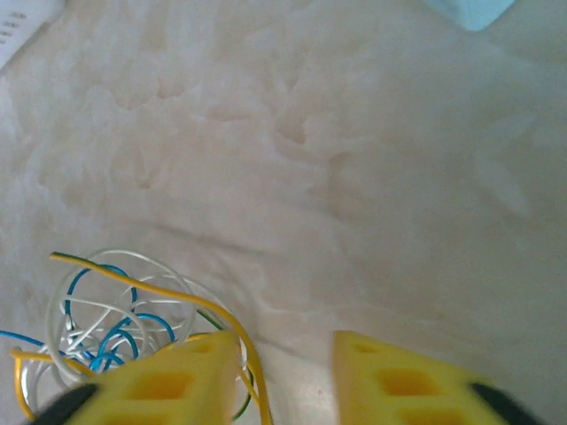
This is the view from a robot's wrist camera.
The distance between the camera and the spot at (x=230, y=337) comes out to 8.4 cm.
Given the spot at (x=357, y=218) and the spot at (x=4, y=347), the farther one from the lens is the spot at (x=4, y=347).
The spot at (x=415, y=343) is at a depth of 10.1 cm.
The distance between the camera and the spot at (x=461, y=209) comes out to 9.5 cm.
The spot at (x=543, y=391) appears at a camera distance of 8.5 cm.
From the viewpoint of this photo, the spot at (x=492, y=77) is 9.2 cm away.
